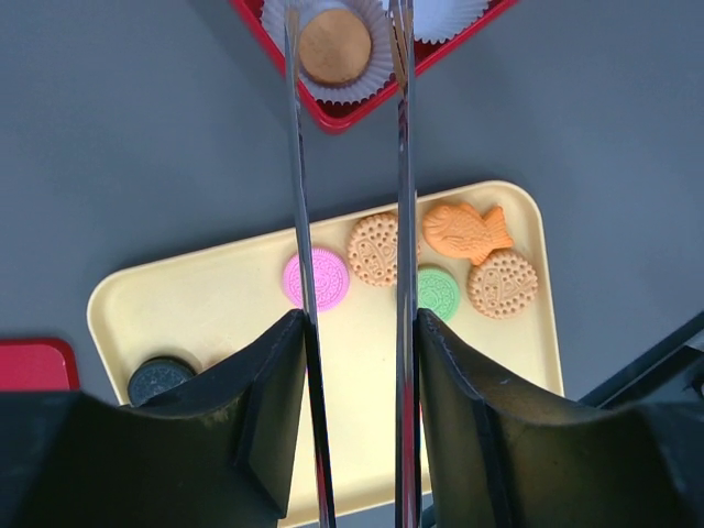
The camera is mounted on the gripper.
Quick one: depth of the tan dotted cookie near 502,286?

~11.6 inches.

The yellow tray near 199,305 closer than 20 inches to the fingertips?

Yes.

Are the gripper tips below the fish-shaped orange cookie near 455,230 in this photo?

Yes.

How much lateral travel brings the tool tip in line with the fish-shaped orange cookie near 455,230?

Right: 2.4 inches.

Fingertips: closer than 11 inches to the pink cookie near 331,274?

Yes.

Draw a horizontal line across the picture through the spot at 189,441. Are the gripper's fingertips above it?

Yes.

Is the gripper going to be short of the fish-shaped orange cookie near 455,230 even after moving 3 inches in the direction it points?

Yes.

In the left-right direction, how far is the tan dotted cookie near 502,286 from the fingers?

Right: 3.8 inches.

